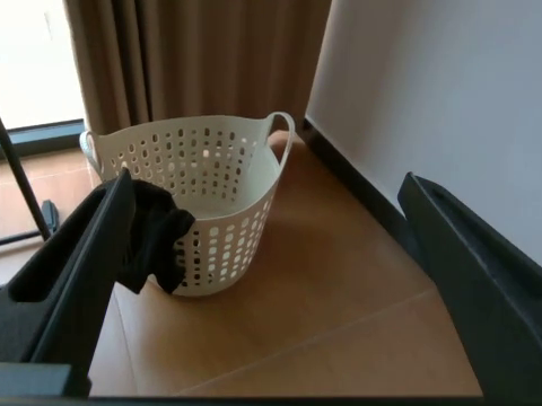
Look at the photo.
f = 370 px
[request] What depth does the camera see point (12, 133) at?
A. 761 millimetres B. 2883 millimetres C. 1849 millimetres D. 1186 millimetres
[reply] D
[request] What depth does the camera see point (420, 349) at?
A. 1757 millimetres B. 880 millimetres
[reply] B
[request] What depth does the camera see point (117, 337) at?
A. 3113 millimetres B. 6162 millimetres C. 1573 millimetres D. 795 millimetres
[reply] D
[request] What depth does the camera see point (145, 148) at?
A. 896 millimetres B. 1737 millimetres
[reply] A
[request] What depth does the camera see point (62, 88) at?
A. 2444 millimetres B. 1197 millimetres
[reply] B
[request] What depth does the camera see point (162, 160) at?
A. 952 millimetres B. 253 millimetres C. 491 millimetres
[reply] A
